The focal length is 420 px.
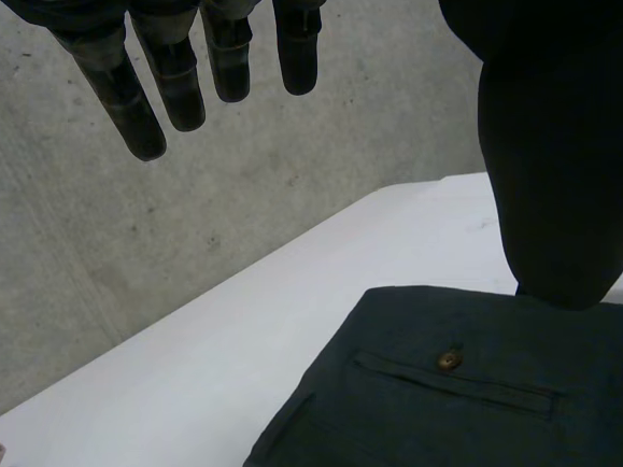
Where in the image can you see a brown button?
(448,359)

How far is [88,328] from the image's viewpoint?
626 millimetres

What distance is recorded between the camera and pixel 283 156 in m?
0.838

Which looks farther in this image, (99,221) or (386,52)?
(386,52)

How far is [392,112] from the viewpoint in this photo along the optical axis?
1033mm

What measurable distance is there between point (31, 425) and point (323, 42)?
32.79 inches

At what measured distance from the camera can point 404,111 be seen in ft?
3.473

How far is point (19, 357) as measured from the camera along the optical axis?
572mm

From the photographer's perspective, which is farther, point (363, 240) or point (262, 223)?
point (262, 223)

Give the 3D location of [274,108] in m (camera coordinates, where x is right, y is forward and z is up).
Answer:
(-0.071, 0.825, 0.242)

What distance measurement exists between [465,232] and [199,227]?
0.433 metres

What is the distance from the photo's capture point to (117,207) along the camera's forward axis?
65.0cm

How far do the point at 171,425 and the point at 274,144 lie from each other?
1.852 ft

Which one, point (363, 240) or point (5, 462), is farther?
point (363, 240)

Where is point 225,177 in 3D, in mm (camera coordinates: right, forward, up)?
(-155, 762, 101)

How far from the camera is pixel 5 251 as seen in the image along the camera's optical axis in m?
0.563

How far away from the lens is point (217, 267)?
2.475ft

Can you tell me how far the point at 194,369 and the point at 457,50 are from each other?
1127mm
